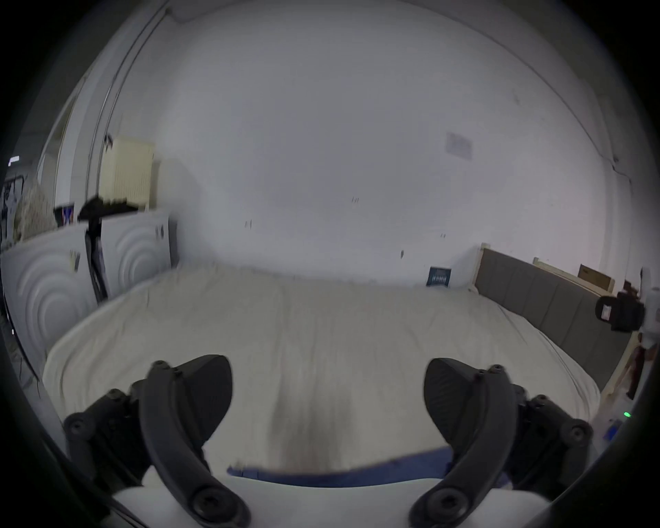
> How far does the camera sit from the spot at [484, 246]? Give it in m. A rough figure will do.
The spot at [484, 246] is at a depth of 1.09 m.
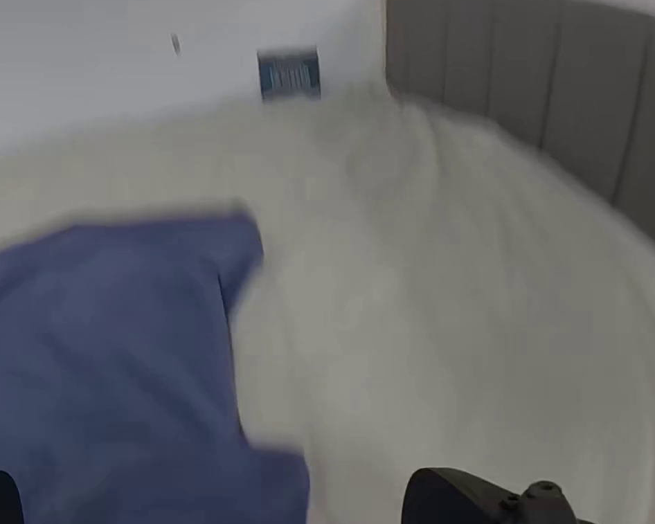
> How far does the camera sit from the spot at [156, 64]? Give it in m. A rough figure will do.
The spot at [156, 64] is at a depth of 0.94 m.
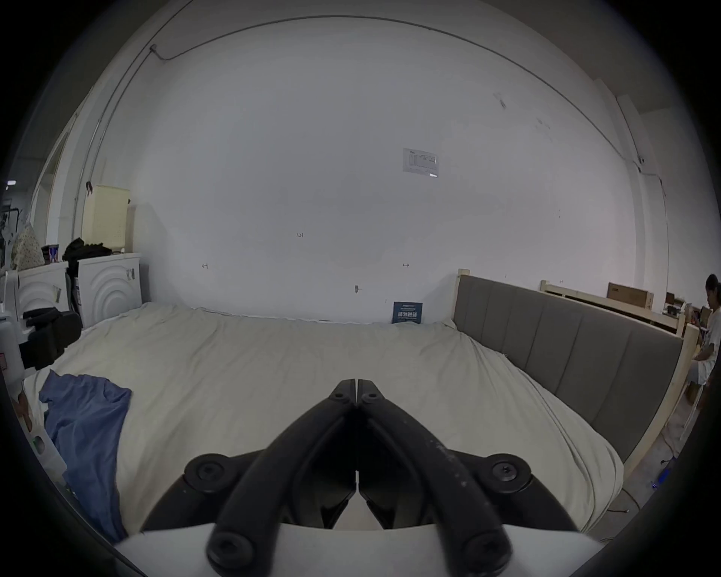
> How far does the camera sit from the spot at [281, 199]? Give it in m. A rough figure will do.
The spot at [281, 199] is at a depth of 1.10 m.
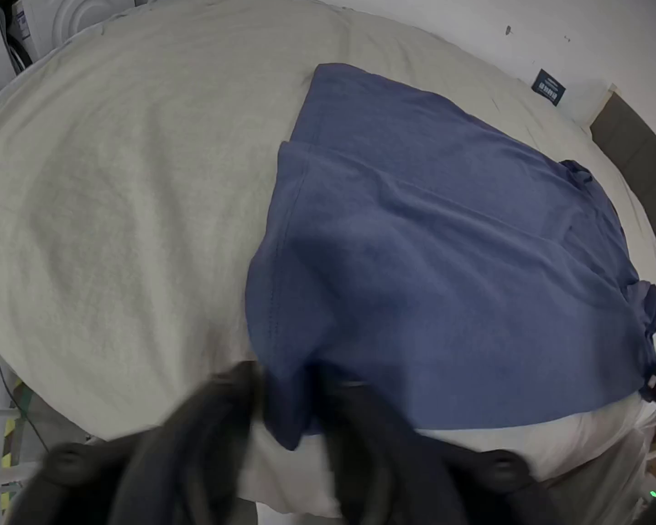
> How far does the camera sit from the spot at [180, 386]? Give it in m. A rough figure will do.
The spot at [180, 386] is at a depth of 0.10 m.
